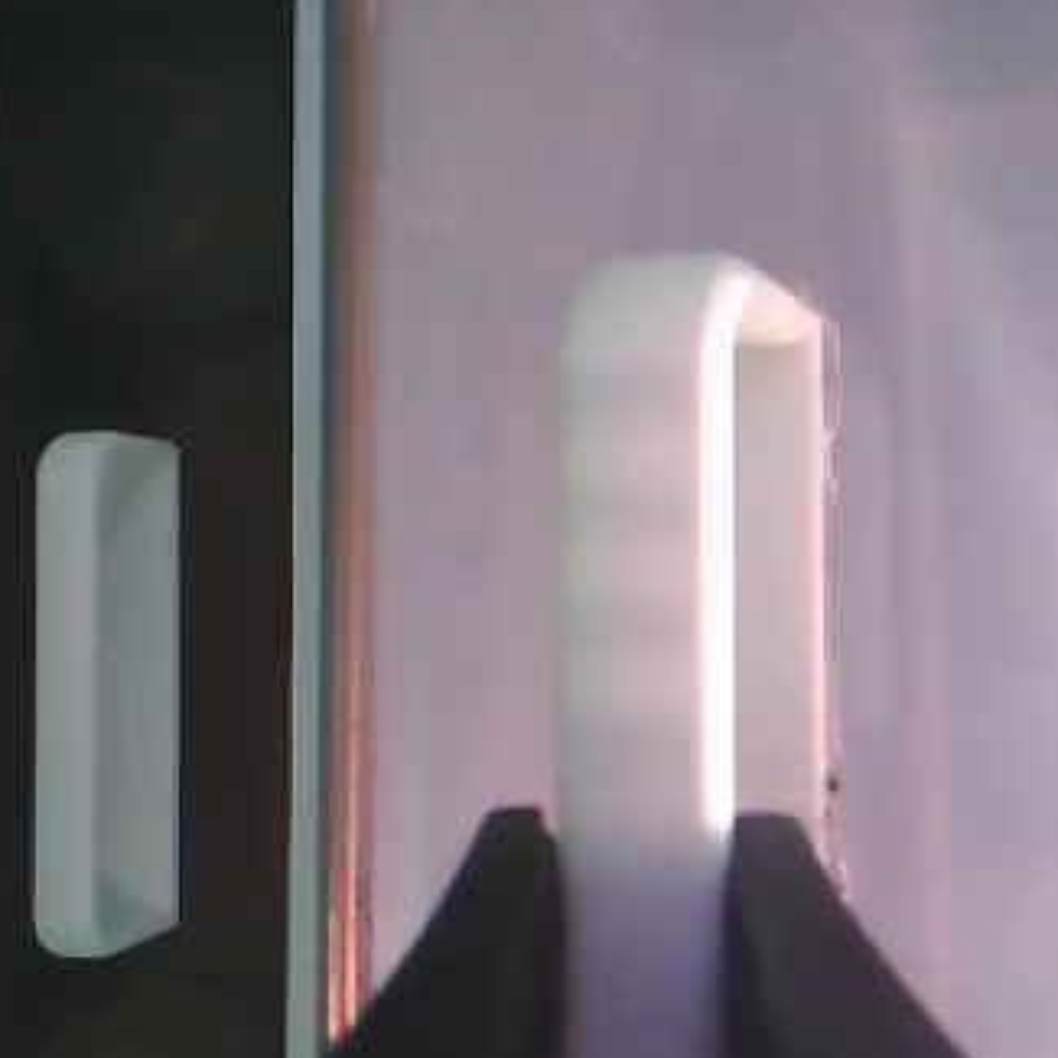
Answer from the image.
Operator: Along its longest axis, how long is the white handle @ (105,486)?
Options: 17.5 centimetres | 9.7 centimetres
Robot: 9.7 centimetres
